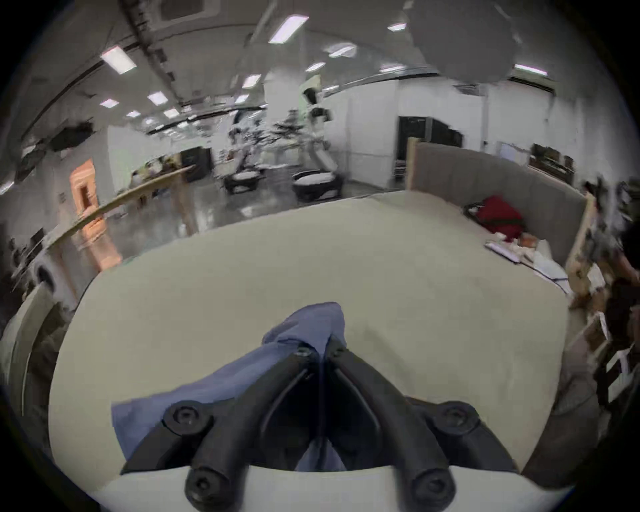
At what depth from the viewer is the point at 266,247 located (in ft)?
1.982

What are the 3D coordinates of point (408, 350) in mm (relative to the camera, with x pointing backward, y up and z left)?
(-282, -163, -154)

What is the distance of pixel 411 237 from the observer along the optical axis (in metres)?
0.624

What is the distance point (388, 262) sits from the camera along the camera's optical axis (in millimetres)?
504

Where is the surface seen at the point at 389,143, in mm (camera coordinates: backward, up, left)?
(-2342, 1659, -1014)

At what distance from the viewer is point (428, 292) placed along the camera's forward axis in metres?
0.395

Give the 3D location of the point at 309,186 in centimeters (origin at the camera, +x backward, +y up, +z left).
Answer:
(-229.0, 88.7, 14.0)

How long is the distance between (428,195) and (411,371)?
1.127 m

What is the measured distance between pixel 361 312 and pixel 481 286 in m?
0.355

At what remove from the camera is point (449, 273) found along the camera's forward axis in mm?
446

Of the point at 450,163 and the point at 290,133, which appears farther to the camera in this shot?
the point at 290,133

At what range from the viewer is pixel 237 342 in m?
0.310

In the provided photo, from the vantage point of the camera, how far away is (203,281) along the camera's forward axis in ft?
1.525

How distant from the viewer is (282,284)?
0.448 meters

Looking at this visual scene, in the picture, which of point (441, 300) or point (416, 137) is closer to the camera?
point (441, 300)

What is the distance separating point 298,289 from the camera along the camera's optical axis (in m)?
0.431

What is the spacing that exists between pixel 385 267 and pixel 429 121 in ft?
13.854

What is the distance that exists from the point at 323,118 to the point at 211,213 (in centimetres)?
207.8

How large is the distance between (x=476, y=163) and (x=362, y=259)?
892mm

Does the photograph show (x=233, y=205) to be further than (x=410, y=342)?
Yes

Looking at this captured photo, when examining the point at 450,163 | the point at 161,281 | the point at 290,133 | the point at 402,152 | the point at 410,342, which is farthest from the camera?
the point at 402,152

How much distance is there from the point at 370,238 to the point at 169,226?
124.72 inches

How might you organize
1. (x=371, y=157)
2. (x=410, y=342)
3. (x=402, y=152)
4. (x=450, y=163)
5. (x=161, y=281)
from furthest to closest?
(x=402, y=152) > (x=371, y=157) > (x=450, y=163) > (x=161, y=281) > (x=410, y=342)
